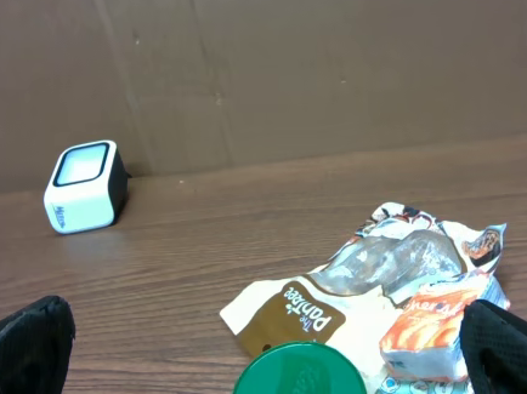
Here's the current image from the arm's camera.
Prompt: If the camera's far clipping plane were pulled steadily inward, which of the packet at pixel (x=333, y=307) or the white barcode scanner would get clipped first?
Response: the white barcode scanner

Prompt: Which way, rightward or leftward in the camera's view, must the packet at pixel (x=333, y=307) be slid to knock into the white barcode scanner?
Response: leftward

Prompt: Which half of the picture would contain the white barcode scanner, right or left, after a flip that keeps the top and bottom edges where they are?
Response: right

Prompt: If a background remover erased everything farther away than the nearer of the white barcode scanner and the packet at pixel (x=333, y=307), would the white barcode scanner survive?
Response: no

